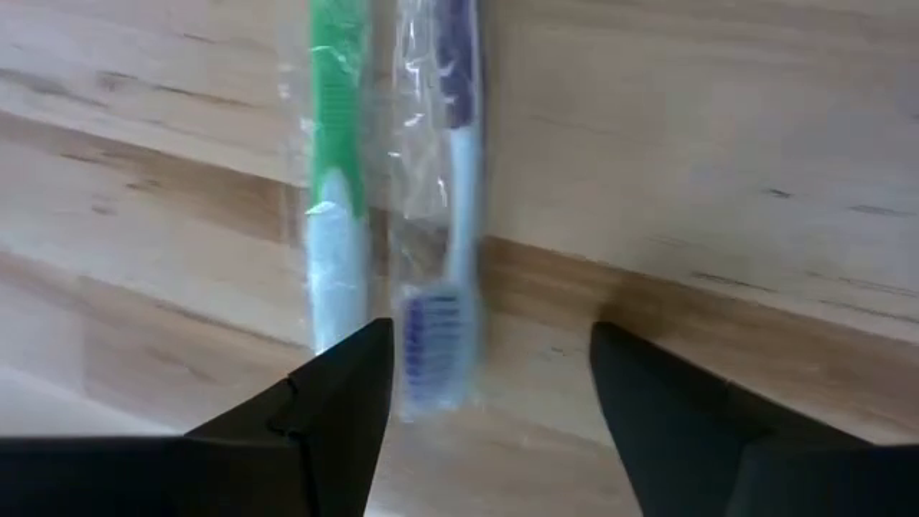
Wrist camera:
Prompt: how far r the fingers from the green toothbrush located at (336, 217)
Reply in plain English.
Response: The separation between the fingertips and the green toothbrush located at (336, 217) measures 2.0 in.

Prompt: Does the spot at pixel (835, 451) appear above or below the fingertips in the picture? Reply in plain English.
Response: The spot at pixel (835, 451) appears below the fingertips in the picture.

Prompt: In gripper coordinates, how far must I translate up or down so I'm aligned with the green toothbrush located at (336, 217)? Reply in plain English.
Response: For the arm to point straight at the green toothbrush located at (336, 217), its up/down shift in the end effector's frame is 1.1 in up.

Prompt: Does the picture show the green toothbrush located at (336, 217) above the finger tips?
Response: Yes.

